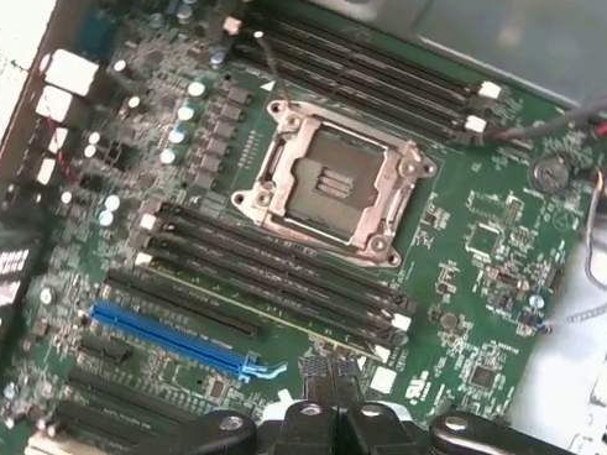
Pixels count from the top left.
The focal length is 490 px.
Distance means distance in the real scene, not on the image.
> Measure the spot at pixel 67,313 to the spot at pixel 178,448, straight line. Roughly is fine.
222 millimetres or so.
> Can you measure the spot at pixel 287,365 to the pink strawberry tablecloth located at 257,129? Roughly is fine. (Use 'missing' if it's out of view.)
missing
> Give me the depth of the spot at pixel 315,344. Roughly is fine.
It's about 281 millimetres away.
